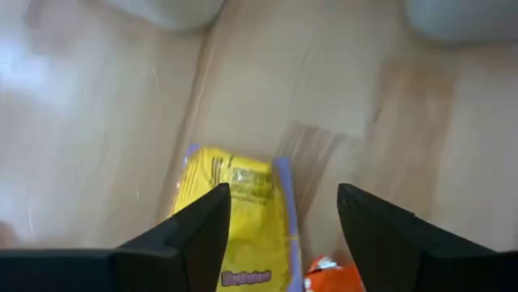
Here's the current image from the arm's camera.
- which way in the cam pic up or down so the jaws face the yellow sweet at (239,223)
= down
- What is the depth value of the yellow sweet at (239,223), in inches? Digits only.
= 5.0
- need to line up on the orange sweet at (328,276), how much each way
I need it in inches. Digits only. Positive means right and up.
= (0.9, -1.8)
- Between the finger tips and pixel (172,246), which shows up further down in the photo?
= Pixel (172,246).
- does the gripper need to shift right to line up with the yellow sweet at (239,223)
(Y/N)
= N.
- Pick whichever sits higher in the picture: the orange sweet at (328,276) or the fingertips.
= The fingertips.
